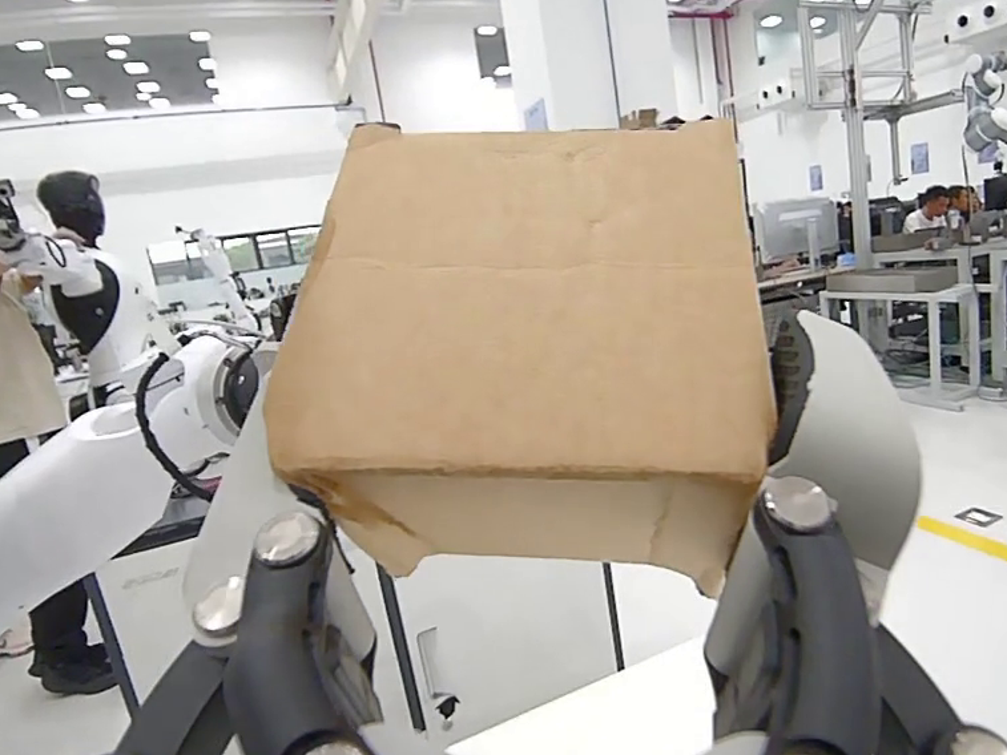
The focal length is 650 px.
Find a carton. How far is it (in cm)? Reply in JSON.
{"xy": [523, 356], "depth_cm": 10.4}
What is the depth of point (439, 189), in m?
0.122
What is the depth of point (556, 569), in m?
1.090
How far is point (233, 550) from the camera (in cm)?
9.2
